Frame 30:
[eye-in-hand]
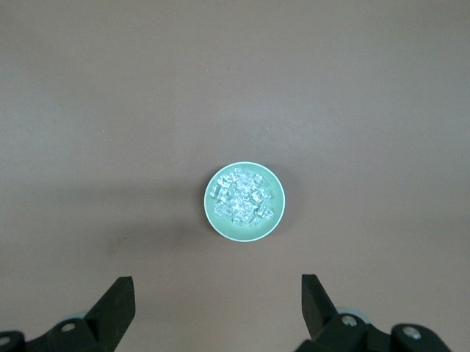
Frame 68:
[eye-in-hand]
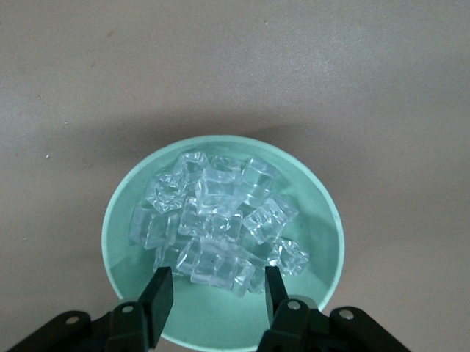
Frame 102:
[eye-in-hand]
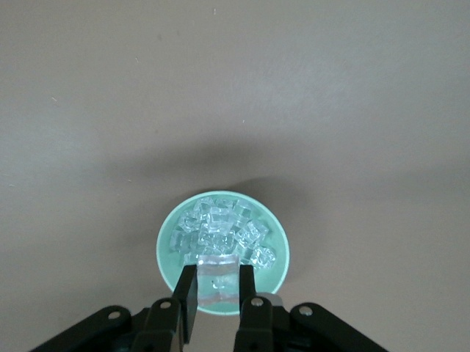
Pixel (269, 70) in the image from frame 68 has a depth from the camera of 182 mm.
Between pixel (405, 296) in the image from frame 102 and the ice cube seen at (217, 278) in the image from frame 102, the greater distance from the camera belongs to pixel (405, 296) in the image from frame 102.
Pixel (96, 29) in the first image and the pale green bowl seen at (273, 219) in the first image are 452 mm apart.
